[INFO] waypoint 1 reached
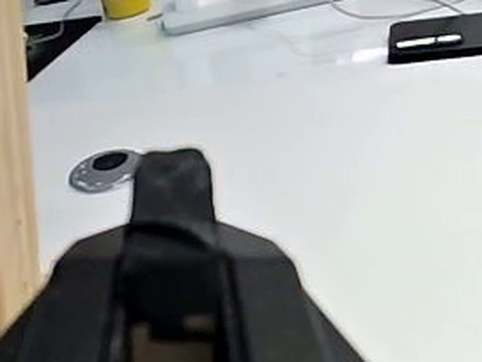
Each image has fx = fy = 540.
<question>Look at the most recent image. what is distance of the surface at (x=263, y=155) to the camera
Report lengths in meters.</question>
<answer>0.376 m</answer>
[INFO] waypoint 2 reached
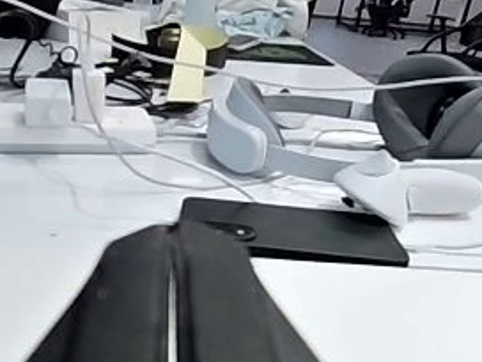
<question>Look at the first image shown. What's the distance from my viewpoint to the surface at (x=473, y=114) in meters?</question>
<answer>0.379 m</answer>
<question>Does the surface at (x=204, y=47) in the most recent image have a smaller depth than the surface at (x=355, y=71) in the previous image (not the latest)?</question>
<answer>no</answer>
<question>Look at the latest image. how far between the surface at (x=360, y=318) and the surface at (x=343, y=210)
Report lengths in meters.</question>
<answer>0.148 m</answer>
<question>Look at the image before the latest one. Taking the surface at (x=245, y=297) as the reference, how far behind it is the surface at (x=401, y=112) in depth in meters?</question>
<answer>0.324 m</answer>
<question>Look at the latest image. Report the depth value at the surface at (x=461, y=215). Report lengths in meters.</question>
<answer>0.480 m</answer>
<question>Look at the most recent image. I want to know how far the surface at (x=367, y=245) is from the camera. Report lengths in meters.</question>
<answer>0.395 m</answer>
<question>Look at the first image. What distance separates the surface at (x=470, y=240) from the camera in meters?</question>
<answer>0.278 m</answer>
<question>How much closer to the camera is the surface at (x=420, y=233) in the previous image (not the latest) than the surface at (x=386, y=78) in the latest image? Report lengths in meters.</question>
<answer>0.337 m</answer>
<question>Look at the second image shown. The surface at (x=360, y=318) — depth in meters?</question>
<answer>0.315 m</answer>
